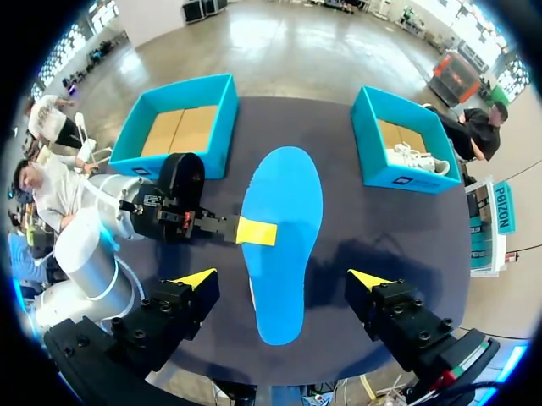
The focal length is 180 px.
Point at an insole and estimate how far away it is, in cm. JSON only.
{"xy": [284, 212], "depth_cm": 19.0}
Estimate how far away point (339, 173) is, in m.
0.499
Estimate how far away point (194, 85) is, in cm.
42.3
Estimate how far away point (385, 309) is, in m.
0.065
